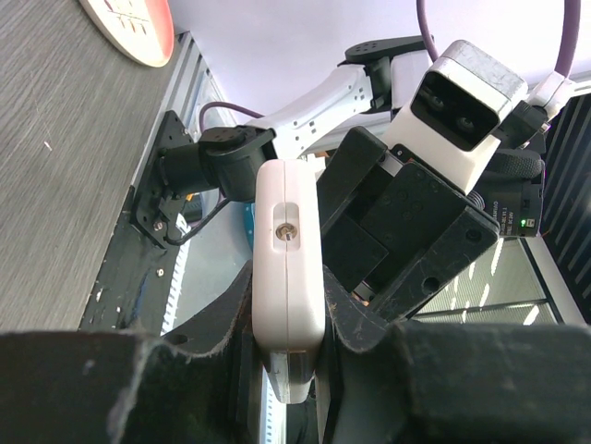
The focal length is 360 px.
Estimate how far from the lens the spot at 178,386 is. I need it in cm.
Roughly 4.7 cm from the viewpoint.
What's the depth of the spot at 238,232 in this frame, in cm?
70.4 cm from the camera.
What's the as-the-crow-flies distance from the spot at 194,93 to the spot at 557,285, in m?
Just about 4.019 m.
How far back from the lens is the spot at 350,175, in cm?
It's 19.8 cm away.
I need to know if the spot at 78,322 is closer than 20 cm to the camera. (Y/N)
N
